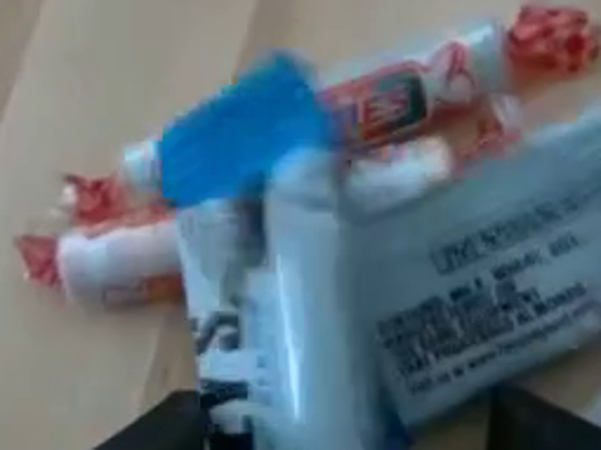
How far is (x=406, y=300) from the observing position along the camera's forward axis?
10.1 cm

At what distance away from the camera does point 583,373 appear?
101 millimetres

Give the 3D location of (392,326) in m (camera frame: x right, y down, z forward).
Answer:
(0.012, 0.014, 0.101)

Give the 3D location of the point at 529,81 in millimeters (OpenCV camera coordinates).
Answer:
(36, -22, 122)

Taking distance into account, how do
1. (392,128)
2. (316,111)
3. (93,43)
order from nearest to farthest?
(316,111), (392,128), (93,43)

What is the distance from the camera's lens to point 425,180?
10.8 cm

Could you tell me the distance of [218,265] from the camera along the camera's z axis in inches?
3.78

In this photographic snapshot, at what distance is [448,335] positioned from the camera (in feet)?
0.328

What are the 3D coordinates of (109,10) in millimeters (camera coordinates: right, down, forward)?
(-35, -39, 144)

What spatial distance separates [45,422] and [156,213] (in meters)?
0.039

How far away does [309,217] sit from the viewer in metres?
0.091

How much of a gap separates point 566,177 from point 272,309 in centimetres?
4.2

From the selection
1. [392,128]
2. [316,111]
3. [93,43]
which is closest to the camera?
[316,111]

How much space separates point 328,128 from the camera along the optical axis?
0.312ft

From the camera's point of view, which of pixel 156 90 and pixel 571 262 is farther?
pixel 156 90

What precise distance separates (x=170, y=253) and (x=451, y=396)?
0.047 meters

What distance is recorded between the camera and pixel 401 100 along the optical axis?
4.68 inches

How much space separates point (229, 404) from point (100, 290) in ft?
0.125

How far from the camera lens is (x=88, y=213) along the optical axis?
0.410 feet

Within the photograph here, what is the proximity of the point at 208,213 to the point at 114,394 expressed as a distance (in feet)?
0.134

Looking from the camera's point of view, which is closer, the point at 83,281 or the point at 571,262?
the point at 571,262

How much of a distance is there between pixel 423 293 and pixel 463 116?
33 millimetres
